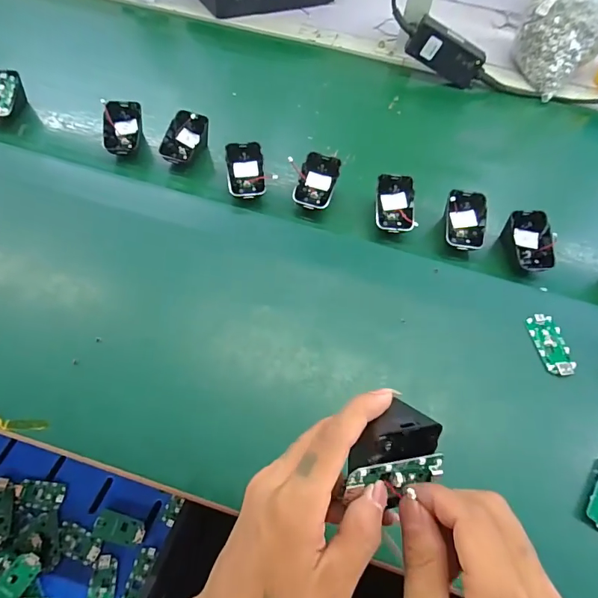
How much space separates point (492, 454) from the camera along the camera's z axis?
0.37 metres

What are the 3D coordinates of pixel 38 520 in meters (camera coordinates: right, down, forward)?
(-0.316, 0.269, 0.507)

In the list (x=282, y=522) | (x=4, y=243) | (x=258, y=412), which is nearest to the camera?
(x=282, y=522)

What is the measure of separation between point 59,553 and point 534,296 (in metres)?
0.62

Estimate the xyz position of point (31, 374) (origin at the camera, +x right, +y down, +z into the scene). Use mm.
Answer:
(-239, 68, 375)

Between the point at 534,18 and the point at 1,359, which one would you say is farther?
the point at 534,18

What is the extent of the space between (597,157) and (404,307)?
581mm

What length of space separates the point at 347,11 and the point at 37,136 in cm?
59.2

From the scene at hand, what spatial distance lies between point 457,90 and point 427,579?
0.72 metres

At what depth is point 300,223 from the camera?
502 millimetres

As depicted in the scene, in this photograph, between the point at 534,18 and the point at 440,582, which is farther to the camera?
the point at 534,18

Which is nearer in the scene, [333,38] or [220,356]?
[220,356]

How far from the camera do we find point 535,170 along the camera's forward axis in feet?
2.54

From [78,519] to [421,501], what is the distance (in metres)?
0.47

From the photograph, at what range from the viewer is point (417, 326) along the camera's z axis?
16.69 inches

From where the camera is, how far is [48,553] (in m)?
0.49

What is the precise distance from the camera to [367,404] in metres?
0.22

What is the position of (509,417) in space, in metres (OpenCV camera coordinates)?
(0.194, 0.109, 0.385)

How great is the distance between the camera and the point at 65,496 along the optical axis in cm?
52.7

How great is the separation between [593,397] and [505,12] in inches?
30.80

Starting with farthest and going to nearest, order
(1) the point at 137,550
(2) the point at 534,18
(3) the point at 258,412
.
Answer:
1. (2) the point at 534,18
2. (1) the point at 137,550
3. (3) the point at 258,412

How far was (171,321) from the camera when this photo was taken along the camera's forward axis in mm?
416

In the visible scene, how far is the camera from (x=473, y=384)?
0.39 metres
